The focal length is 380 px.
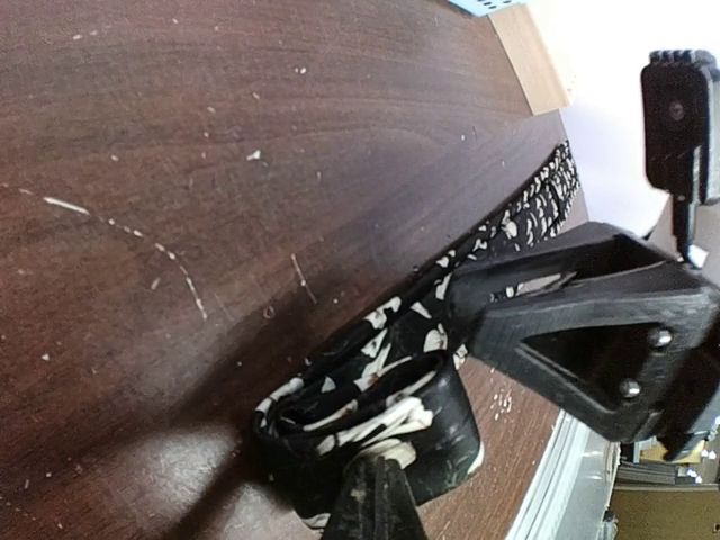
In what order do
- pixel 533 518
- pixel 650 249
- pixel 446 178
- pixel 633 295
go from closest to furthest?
pixel 633 295
pixel 650 249
pixel 446 178
pixel 533 518

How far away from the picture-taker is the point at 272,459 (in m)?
0.093

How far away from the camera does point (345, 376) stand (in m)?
0.125

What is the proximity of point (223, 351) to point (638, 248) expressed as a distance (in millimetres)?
152

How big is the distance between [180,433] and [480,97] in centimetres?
29.4

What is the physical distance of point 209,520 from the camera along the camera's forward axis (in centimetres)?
8.7

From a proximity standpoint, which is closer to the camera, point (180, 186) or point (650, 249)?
point (180, 186)

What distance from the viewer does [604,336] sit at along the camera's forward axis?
0.387 feet

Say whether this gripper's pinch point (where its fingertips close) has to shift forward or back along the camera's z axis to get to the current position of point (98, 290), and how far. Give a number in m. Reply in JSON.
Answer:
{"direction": "back", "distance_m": 0.018}

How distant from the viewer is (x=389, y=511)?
0.067 metres

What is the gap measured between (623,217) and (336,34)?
2.222ft

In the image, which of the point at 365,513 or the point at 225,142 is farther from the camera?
the point at 225,142

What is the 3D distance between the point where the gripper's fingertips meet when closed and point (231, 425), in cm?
4.2

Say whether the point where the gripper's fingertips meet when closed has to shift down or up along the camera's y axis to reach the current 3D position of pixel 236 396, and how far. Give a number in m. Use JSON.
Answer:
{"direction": "up", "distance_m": 0.019}

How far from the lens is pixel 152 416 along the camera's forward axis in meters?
0.082

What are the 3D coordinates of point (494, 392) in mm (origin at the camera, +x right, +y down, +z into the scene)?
(78, 70, 222)

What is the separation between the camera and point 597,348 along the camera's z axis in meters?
0.121

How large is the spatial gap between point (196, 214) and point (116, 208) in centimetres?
2.3

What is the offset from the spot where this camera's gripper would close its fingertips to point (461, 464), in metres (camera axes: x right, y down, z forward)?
(0.024, -0.002, 0.000)

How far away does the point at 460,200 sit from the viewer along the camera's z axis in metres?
0.213

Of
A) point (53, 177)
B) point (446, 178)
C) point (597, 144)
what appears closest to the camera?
point (53, 177)

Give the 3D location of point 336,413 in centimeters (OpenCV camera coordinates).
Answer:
(-0.9, 3.5, 9.5)

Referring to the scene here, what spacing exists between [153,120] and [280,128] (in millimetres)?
46

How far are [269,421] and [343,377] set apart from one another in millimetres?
32

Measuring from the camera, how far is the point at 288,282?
12.0 centimetres

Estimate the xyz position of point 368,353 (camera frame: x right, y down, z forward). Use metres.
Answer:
(-0.001, 0.026, 0.134)

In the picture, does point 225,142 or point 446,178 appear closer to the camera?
point 225,142
